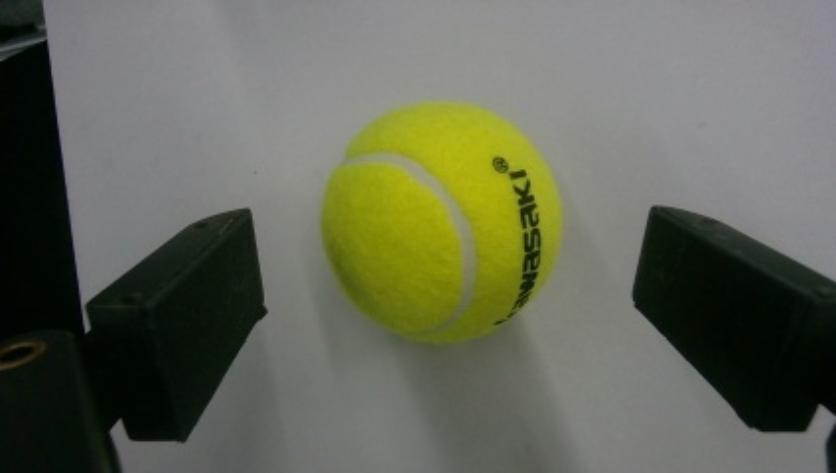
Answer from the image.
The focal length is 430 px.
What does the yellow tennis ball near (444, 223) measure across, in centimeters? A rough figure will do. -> 6 centimeters
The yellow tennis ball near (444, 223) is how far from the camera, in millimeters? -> 94 millimeters
